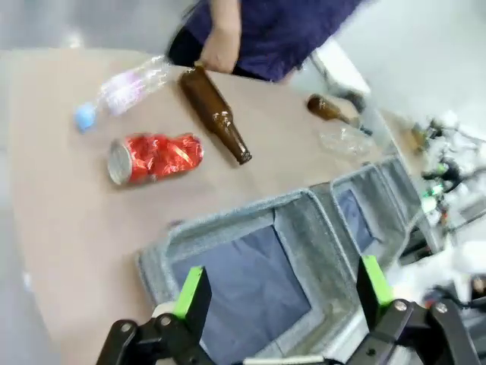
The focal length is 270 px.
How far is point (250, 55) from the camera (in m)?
0.653
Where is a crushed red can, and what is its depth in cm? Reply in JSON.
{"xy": [140, 157], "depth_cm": 30.8}
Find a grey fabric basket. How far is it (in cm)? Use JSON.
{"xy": [317, 260], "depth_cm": 44.6}
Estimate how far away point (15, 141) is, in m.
0.251
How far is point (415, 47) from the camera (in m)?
2.936
